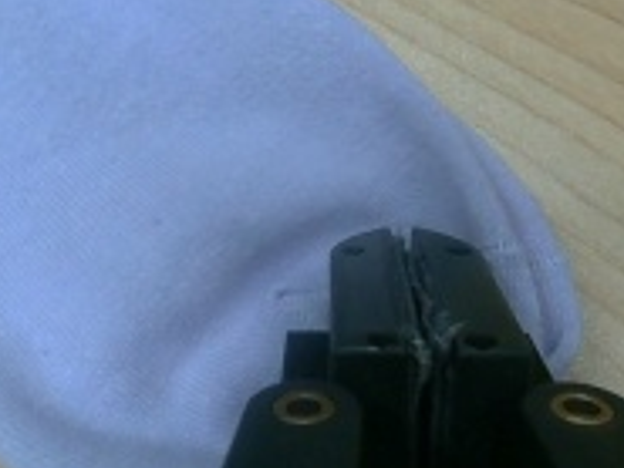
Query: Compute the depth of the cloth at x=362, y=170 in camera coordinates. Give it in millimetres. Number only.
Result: 101
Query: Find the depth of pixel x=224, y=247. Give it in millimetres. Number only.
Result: 97
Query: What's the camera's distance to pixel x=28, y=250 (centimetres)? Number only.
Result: 9.9
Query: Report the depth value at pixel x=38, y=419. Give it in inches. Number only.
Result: 3.6
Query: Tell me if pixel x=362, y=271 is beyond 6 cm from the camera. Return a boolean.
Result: true
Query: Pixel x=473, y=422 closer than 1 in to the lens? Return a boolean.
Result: false
